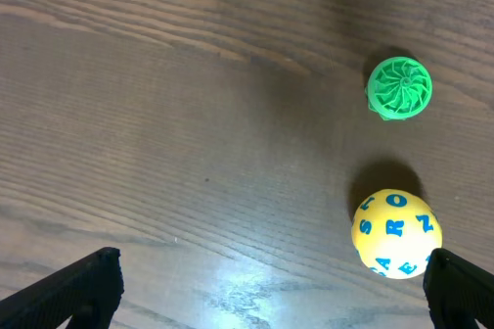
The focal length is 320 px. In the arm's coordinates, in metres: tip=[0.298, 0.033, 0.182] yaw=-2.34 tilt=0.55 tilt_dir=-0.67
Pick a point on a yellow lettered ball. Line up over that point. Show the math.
Yellow lettered ball: pixel (395, 231)
Going straight down, the gripper lands at: (280, 210)
Gap right in the picture: about 0.081 m
Gap up in the picture: about -0.008 m
Picture right, in the arm's axes = (cos(yaw), sin(yaw)) = (cos(-2.34), sin(-2.34)) = (-0.696, -0.718)
Picture up, in the arm's axes = (-sin(yaw), cos(yaw)) = (0.718, -0.696)
Move = gap right * picture right + gap up * picture up = 0.081 * (-0.696, -0.718) + (-0.008) * (0.718, -0.696) = (-0.062, -0.053) m
New position = tip + move = (0.298, 0.033) + (-0.062, -0.053) = (0.236, -0.020) m
Length of the move = sqrt((-0.062)^2 + (-0.053)^2) = 0.082 m
Lined up already (within 0.02 m)? 0.082 >= 0.02, so no
